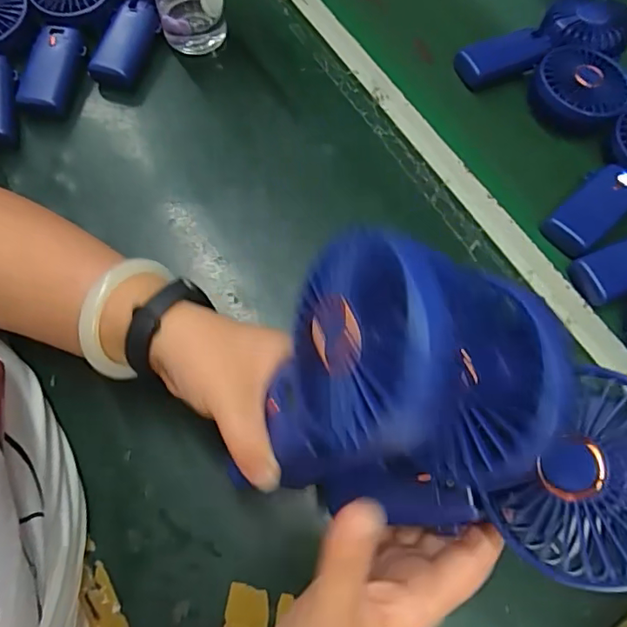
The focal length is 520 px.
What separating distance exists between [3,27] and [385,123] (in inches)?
14.92

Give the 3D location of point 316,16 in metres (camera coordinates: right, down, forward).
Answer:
(0.004, -0.324, 0.535)

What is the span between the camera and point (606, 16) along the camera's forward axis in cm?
49.6

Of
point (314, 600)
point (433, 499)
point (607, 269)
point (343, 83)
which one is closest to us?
point (314, 600)

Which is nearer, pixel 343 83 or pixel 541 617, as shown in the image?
pixel 541 617

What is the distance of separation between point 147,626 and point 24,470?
0.139 metres

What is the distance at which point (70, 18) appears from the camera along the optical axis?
0.468 m

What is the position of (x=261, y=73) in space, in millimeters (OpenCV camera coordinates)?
(-52, -239, 494)

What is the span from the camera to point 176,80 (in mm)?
495

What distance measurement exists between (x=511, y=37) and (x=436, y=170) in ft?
0.577

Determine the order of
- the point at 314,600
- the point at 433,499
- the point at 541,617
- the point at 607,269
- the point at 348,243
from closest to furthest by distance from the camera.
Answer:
the point at 348,243 < the point at 314,600 < the point at 433,499 < the point at 541,617 < the point at 607,269

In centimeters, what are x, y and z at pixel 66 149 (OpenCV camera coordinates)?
(-23.1, -15.4, 46.6)

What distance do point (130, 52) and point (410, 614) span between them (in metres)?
0.504

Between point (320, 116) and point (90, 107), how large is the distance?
22.4cm

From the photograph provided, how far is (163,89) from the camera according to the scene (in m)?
0.492

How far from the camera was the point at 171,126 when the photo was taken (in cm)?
48.1

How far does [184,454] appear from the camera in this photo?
1.312 feet

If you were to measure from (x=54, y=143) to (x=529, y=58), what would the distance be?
0.475m

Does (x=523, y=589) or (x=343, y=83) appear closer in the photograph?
(x=523, y=589)

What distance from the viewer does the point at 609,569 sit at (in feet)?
0.716

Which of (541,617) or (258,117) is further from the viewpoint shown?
(258,117)

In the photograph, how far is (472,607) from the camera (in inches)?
14.93

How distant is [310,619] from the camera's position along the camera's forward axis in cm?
24.7
